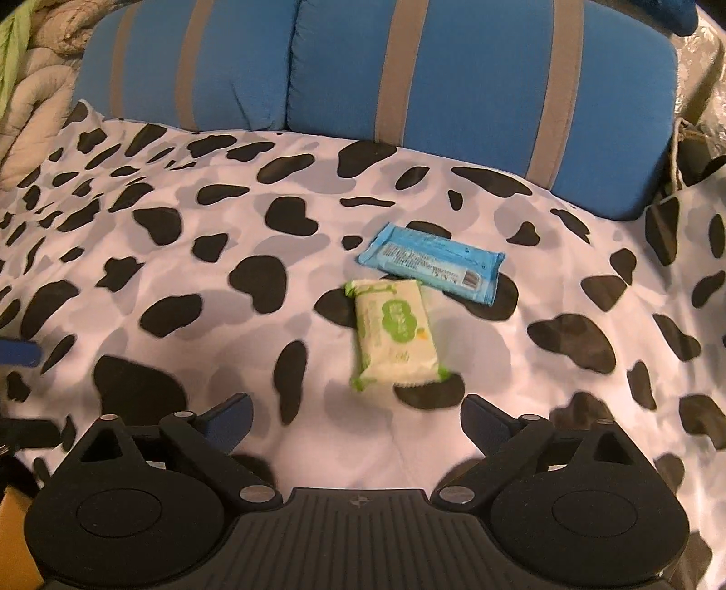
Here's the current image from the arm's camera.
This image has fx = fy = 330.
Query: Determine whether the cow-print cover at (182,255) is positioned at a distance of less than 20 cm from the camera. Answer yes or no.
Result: no
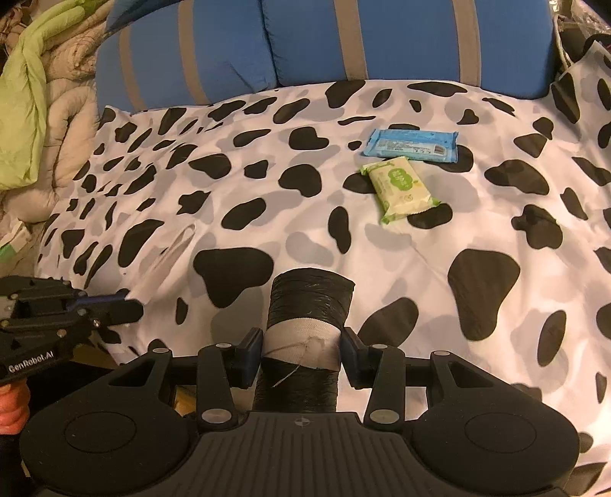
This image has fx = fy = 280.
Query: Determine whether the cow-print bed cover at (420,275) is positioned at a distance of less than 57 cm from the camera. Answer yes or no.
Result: yes
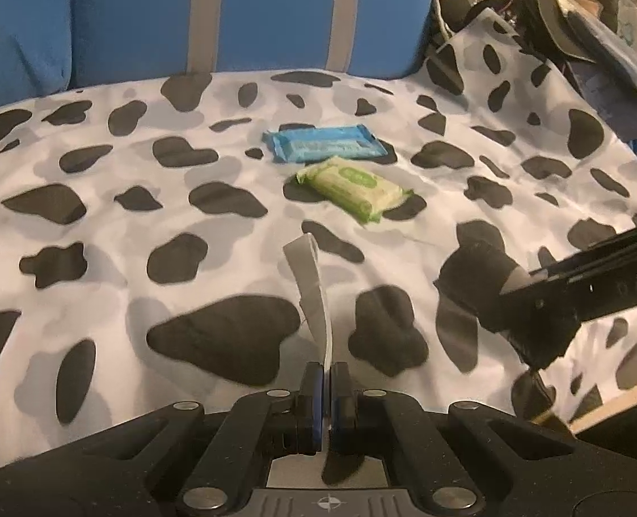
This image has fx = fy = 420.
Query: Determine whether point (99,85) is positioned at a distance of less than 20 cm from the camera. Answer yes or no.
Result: no
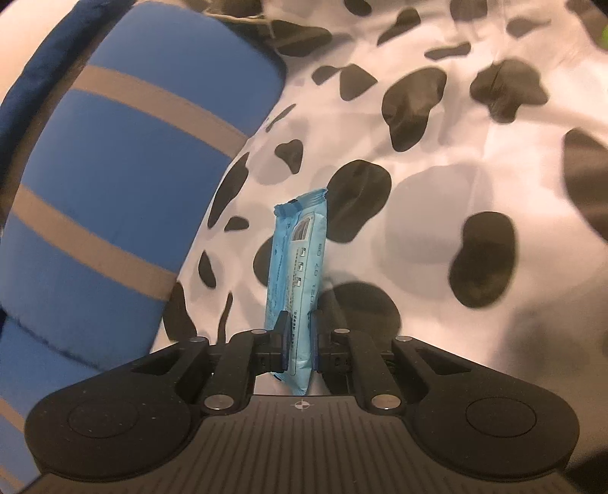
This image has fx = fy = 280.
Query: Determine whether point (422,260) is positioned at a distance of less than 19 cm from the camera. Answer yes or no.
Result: yes
